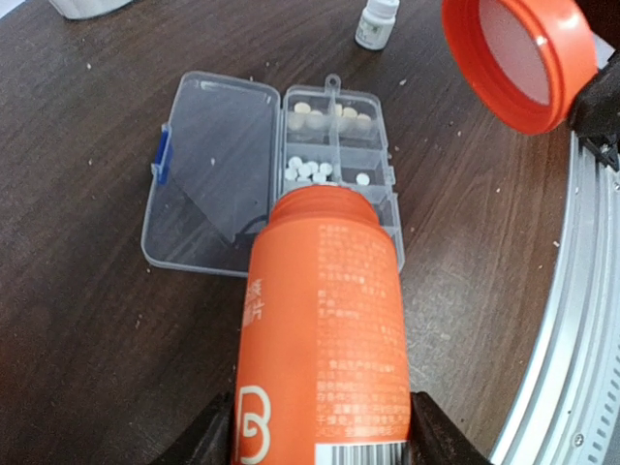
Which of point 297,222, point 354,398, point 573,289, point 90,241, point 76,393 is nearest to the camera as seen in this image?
point 354,398

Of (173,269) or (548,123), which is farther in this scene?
(173,269)

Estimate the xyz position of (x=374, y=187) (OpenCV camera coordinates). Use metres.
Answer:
(0.034, -0.033, 0.194)

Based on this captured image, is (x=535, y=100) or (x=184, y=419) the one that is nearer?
(x=535, y=100)

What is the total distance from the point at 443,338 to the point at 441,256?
0.051 m

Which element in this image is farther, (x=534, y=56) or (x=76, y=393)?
(x=76, y=393)

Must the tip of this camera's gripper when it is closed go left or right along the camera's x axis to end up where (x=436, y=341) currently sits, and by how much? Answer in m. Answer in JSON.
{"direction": "right", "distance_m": 0.066}

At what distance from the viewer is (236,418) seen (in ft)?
0.255

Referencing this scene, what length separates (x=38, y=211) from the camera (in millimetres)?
158

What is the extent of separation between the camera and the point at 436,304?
0.593 feet

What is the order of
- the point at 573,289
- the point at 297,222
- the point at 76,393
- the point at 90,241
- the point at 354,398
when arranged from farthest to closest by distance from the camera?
the point at 573,289, the point at 90,241, the point at 76,393, the point at 297,222, the point at 354,398

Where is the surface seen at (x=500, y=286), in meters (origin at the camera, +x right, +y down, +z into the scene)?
(0.120, 0.029, 0.193)

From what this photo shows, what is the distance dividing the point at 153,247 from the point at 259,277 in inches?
3.90

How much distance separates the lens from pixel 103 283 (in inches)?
6.03

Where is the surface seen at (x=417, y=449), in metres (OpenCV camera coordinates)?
(0.027, 0.057, 0.074)

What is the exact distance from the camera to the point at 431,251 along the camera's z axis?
193 millimetres

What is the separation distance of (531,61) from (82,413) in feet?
0.809

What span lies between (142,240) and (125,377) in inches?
2.95

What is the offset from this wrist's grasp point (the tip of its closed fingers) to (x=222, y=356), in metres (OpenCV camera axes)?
(-0.050, 0.004, 0.059)

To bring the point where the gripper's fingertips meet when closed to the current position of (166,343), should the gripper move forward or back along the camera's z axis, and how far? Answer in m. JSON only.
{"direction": "forward", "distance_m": 0.056}

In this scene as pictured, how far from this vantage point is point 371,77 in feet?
0.791

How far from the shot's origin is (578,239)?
22.2 cm

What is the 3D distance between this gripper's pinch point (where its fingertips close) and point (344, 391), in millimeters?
30

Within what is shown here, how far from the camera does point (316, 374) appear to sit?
73 millimetres

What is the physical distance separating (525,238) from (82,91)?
36.4 cm

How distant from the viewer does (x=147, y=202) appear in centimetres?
17.3
